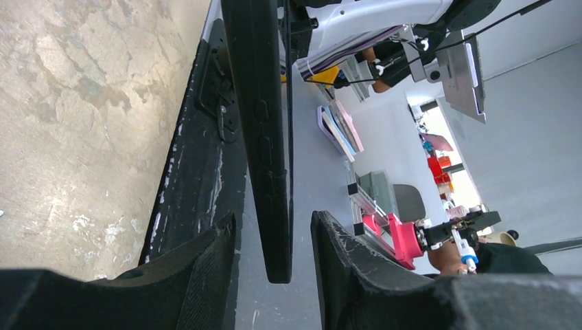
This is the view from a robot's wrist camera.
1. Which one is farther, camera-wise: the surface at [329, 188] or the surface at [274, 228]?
surface at [329, 188]
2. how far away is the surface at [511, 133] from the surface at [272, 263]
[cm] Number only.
312.9
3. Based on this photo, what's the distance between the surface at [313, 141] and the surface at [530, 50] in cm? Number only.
299.7
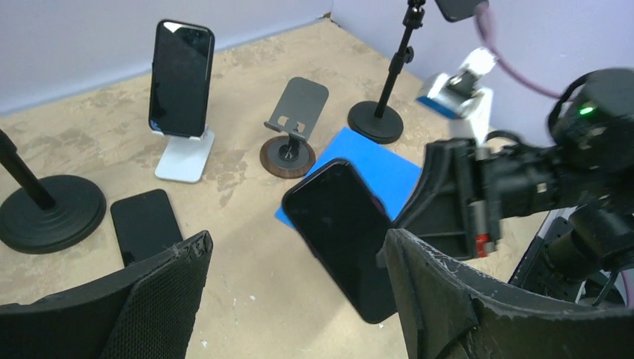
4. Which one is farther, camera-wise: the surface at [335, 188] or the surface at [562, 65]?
surface at [562, 65]
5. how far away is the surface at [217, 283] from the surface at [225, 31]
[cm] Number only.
57.2
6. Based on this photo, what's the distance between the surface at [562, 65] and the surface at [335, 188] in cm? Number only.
60.9
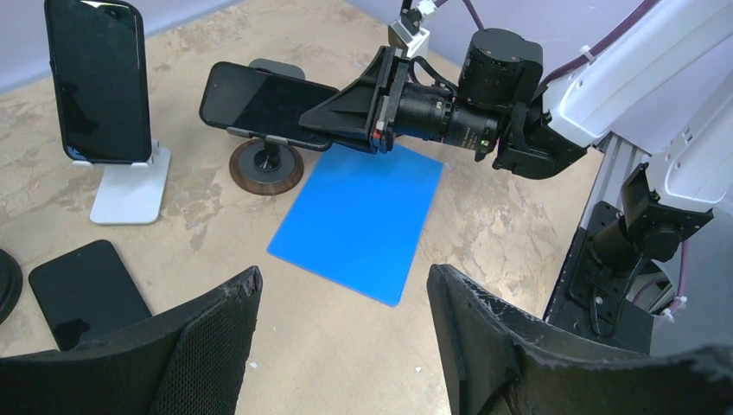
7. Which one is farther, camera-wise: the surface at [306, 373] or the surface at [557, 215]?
surface at [557, 215]
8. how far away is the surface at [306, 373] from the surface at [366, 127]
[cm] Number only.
25.1
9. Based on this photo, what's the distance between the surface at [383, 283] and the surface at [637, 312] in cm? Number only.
33.4
